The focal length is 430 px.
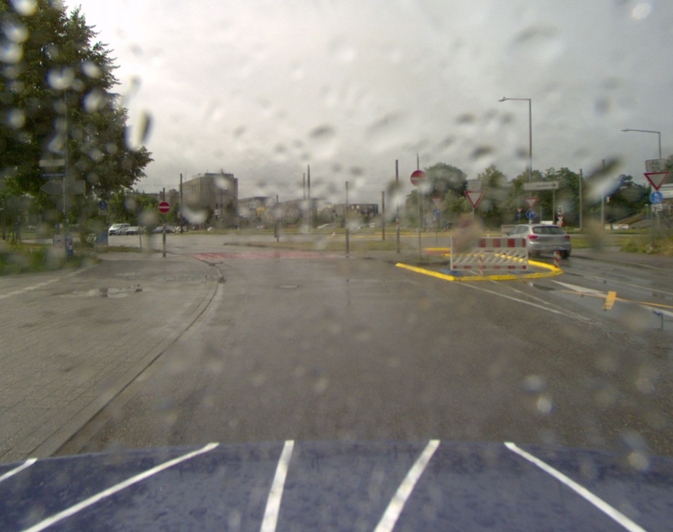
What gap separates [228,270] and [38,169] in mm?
10510

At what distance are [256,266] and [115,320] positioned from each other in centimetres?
880

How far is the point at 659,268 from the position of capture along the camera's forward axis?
49.9 ft

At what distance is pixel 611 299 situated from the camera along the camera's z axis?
9558 mm

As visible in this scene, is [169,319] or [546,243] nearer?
[169,319]

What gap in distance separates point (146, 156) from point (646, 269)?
2802 cm

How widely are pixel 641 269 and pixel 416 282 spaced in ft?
28.5

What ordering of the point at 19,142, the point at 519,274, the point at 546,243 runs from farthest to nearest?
the point at 546,243
the point at 19,142
the point at 519,274

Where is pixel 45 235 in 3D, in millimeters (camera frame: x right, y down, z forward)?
(-46830, -4720, 63488)

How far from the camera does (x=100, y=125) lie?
24.5 meters

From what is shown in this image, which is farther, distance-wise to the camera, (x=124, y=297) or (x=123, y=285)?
(x=123, y=285)

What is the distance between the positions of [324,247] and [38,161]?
49.3ft

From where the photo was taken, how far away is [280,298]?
9.46m

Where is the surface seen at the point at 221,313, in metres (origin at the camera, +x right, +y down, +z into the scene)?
(-2.23, 0.88, 8.03)

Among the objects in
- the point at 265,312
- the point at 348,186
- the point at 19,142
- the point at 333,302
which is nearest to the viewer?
the point at 265,312

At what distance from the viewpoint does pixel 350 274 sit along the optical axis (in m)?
13.7

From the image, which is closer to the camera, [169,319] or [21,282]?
[169,319]

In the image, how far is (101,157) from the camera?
82.7 feet

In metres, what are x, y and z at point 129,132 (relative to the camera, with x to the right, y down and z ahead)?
(-13.75, -8.74, 26.22)

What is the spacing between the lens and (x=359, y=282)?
39.3ft

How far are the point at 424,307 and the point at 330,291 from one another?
2.62 metres

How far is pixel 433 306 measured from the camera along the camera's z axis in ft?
28.5

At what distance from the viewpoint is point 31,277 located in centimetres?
1319
